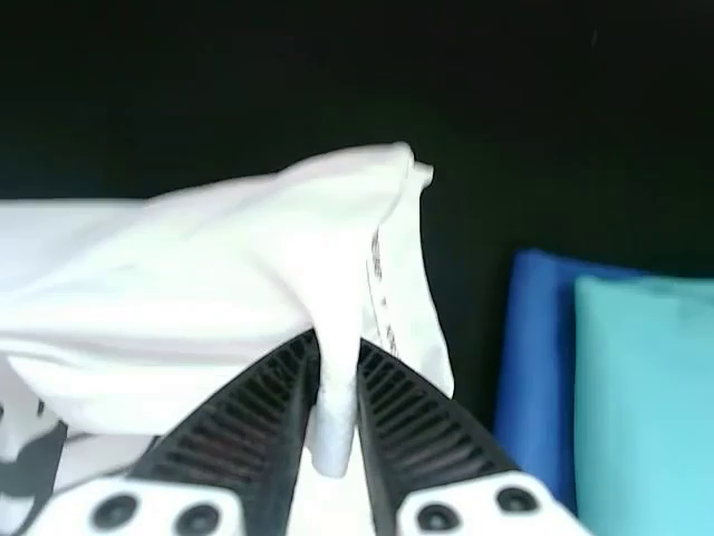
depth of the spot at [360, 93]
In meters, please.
0.260 meters.

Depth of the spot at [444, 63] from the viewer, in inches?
About 10.3 inches.

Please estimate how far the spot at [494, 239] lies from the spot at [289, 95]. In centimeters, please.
Somewhere around 12.7 centimeters.

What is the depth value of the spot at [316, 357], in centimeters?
About 12.5 centimeters.

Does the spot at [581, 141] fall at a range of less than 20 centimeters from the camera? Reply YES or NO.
NO

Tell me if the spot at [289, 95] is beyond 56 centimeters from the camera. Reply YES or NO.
NO

